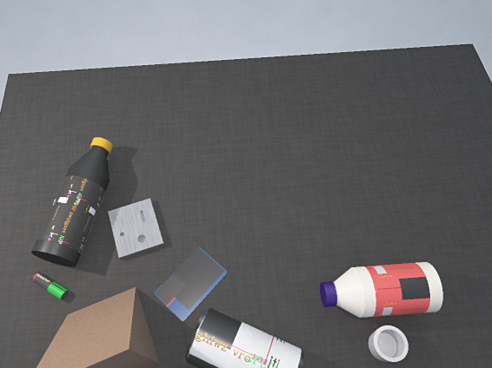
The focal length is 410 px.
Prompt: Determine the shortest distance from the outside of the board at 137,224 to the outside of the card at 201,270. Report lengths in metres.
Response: 0.04m

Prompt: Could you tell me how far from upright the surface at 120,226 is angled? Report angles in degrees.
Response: 90 deg

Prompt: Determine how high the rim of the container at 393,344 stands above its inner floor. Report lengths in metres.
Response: 0.02m

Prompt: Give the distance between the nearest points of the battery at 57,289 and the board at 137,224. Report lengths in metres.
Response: 0.07m

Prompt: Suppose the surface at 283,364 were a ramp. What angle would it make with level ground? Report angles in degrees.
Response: 12 deg

